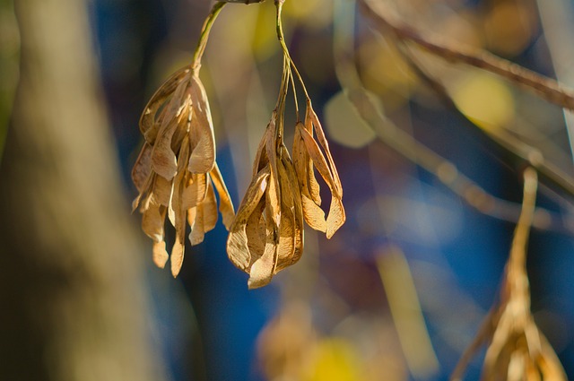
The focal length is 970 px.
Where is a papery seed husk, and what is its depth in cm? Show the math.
Position in the image: (287, 224)
Edge pixels: (281, 161), (289, 265)
Apparent size = √((289 − 281)² + (265 − 161)²) = 104 px
True size ≈ 3.3 cm
Depth = focal length × true size / apparent size = 970 × 3.3 / 104 = 30.8 cm
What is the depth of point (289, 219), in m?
0.31
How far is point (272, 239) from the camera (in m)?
0.30
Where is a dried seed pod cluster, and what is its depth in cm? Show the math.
Position in the image: (178, 168)
Edge pixels: (175, 275), (178, 71)
Apparent size = √((178 − 175)² + (275 − 71)²) = 204 px
True size ≈ 7.0 cm
Depth = focal length × true size / apparent size = 970 × 7.0 / 204 = 33.3 cm
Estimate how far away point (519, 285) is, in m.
0.46
